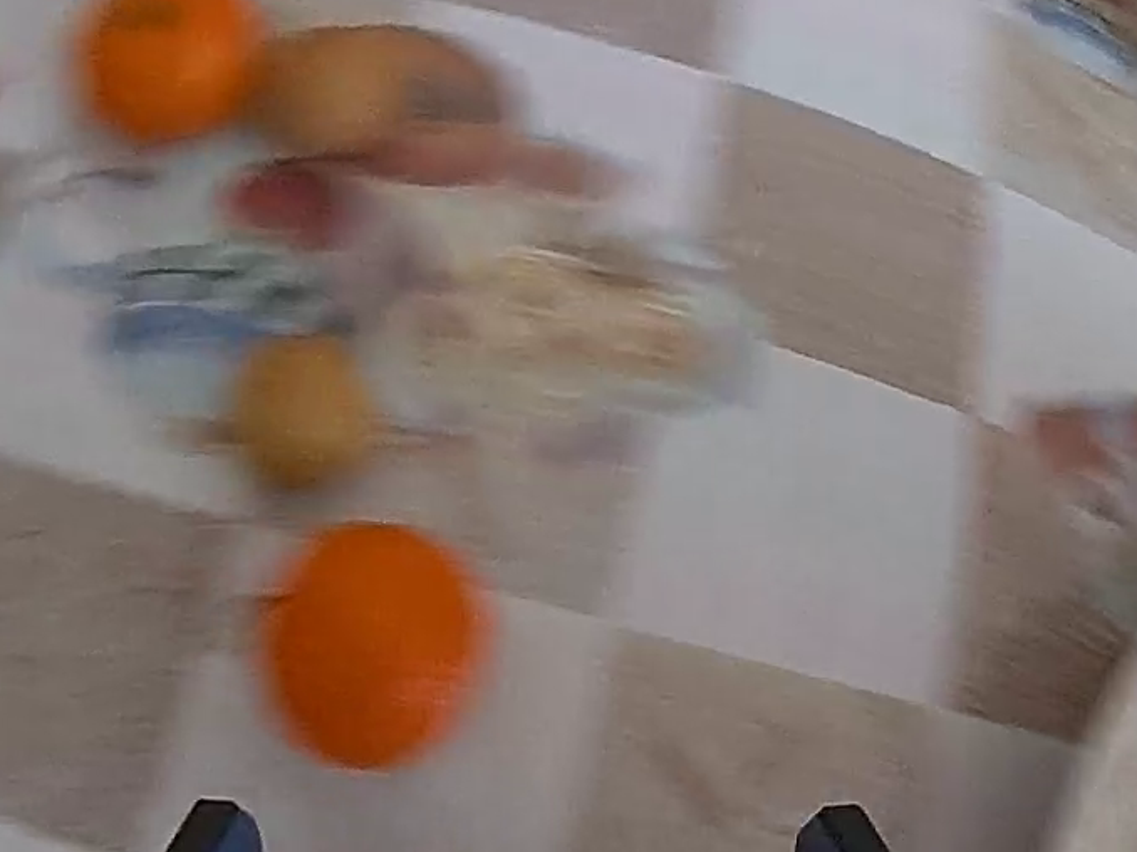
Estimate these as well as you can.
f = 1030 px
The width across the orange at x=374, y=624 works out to 3 cm.
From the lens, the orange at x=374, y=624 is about 14 cm away.
